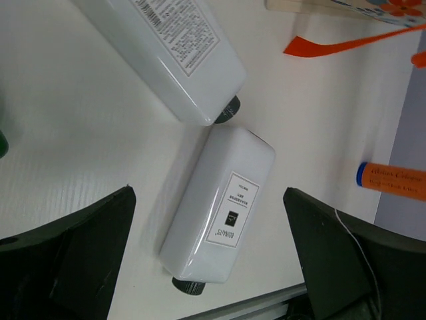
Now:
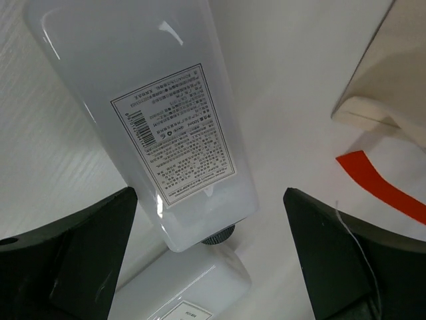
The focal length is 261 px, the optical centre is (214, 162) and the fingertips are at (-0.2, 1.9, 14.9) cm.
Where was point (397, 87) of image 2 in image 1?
out of view
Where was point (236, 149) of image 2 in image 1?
[214, 20]
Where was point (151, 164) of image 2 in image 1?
[164, 41]
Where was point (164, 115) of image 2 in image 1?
out of view
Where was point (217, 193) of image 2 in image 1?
[215, 61]
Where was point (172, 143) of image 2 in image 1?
[171, 22]
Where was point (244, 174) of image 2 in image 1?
[226, 41]
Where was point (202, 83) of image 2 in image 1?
out of view
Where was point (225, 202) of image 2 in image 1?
[223, 69]
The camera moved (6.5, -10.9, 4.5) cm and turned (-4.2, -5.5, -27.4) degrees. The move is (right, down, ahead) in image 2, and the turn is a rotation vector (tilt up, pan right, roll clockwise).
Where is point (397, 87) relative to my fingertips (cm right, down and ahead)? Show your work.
Same point in image 1: out of view, so can't triangulate
Depth by eye ≈ 20.8 cm
Right of the camera ≈ 14.9 cm
Down from the camera ≈ -6.1 cm
From the fingertips = (right, down, depth) - fingertips = (14.9, -6.1, 20.8) - (-0.2, 1.9, 14.9) = (15.1, -8.0, 5.9) cm
Between the fingers? no
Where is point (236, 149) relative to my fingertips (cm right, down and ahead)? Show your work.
Same point in image 1: (214, 20)
Lens distortion: small
Corrected for the turn = (214, 20) rotated by (4.2, 5.5, 27.4) degrees = (313, 15)
Parallax in y = 15 - 149 = -134 px
Pixels from centre = 15 - 162 = -147 px
Depth = (focal length × move down - pixels from centre × move ahead) / parallax = (261 × (-10.9) - (-147) × 4.5) / (-134) = (-2844.9 - (-661.5)) / (-134) = -2183.4 / (-134) = 16.3 cm
Right of the camera = (x - centre x) × depth / focal length = (236 - 214) × 16.3 / 261 = 1.4 cm
Down from the camera = (y - centre y) × depth / focal length = (149 - 162) × 16.3 / 261 = -0.8 cm
From the fingertips = (right, down, depth) - fingertips = (1.4, -0.8, 16.3) - (-0.2, 1.9, 14.9) = (1.6, -2.7, 1.4) cm
Between the fingers? no
